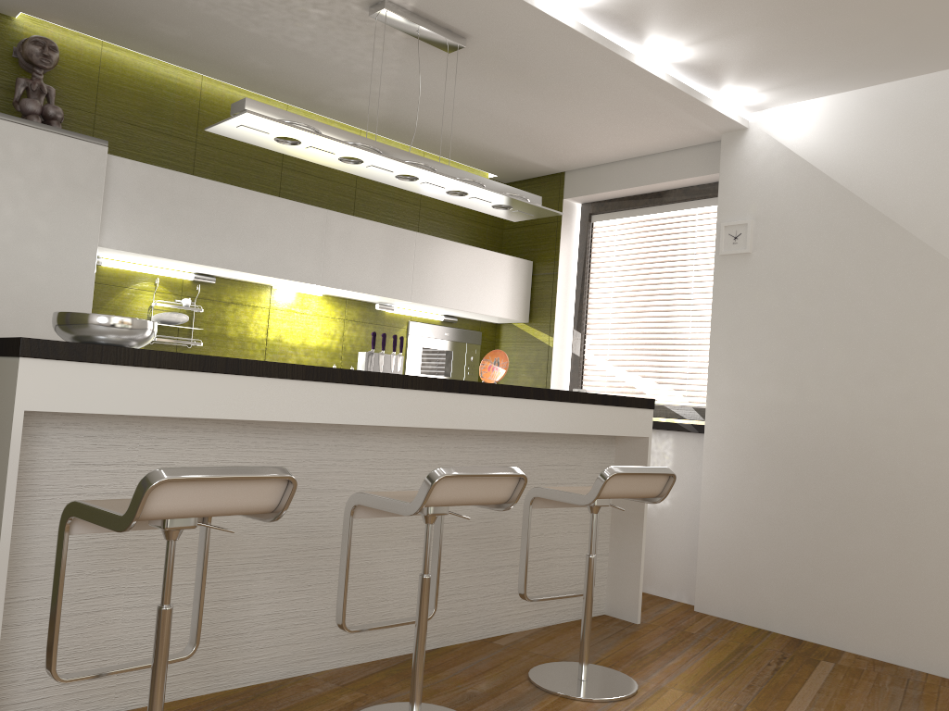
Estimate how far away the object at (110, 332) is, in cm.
266.1
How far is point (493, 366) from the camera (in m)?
4.083
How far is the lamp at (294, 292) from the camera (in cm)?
484.0
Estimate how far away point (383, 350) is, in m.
5.075
